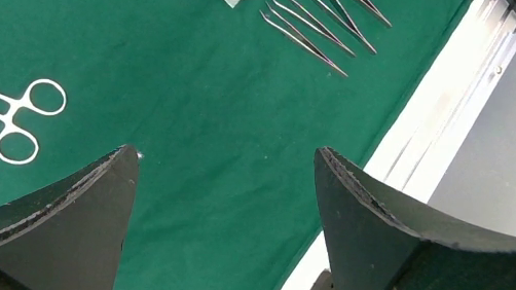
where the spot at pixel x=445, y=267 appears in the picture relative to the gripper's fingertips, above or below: below
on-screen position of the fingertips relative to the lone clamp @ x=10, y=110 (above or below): below
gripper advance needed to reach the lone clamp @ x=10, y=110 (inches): 4.5
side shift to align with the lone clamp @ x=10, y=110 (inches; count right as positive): -7.0
